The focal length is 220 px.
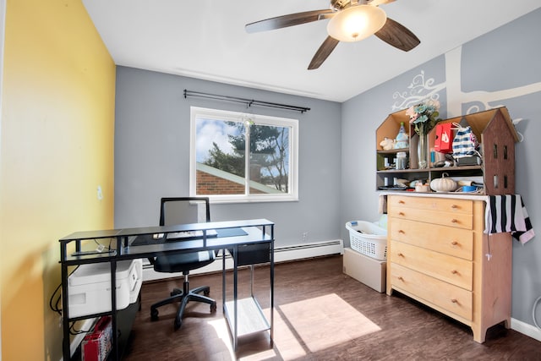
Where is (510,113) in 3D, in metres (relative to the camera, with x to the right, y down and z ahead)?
(2.04, -0.57, 1.91)

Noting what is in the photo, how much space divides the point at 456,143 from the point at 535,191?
67cm

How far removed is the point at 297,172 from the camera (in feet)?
11.7

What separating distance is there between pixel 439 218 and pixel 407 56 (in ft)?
5.72

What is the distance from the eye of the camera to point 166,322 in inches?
77.6

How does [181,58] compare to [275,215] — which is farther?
[275,215]

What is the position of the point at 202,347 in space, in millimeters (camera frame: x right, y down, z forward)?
(-508, 1244, 1679)

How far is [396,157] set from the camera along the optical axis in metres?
2.62

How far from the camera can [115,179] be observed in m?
2.62

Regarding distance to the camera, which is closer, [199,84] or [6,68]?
[6,68]

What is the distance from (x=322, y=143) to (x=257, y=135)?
44.3 inches

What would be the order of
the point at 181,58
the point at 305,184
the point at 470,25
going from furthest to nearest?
the point at 305,184, the point at 181,58, the point at 470,25

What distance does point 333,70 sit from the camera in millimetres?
2748

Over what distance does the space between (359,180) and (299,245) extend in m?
1.39

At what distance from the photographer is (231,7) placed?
175 centimetres

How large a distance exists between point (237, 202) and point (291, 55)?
76.4 inches

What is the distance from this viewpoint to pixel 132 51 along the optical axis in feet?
7.73

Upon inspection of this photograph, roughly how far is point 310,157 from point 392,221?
1.65 metres

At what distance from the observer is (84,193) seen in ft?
5.97

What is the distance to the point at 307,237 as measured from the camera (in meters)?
3.62

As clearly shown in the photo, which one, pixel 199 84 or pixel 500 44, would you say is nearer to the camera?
pixel 500 44

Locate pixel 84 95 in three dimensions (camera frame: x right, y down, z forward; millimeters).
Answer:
(-1501, -681, 1810)

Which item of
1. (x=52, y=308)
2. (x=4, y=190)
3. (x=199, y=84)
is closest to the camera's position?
(x=4, y=190)
